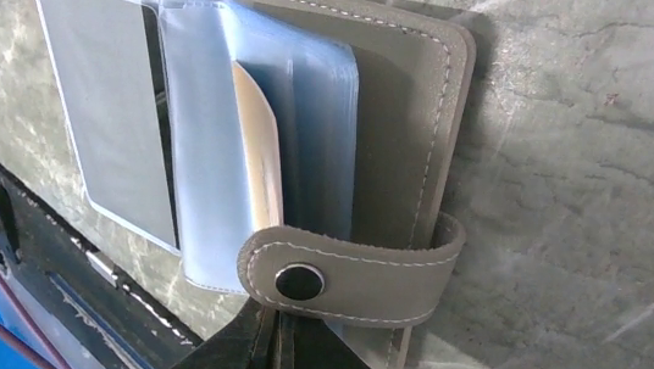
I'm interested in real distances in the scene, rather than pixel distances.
- point-to-point distance the spot at 243,199–the spot at 262,68: 4.2cm
- distance from the spot at 626,247 to the spot at 194,180: 11.3cm
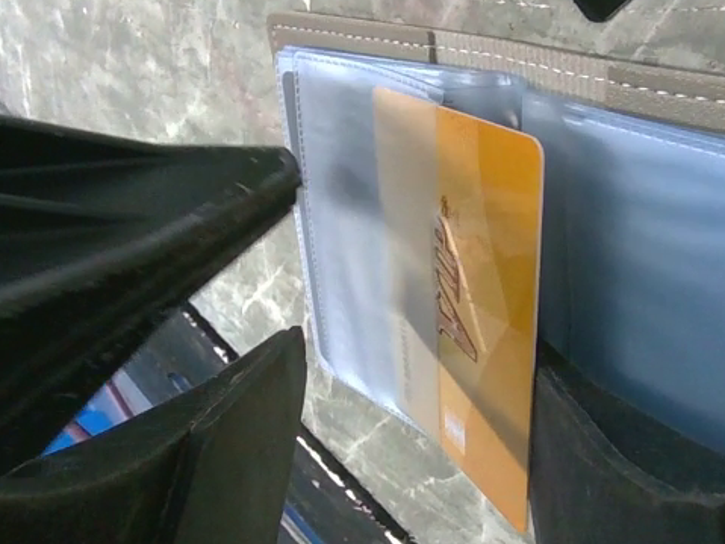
- point-to-point distance the spot at 606,43–the spot at 637,394: 6.3cm
- distance from the spot at 516,265 to the spot at 347,258: 6.3cm
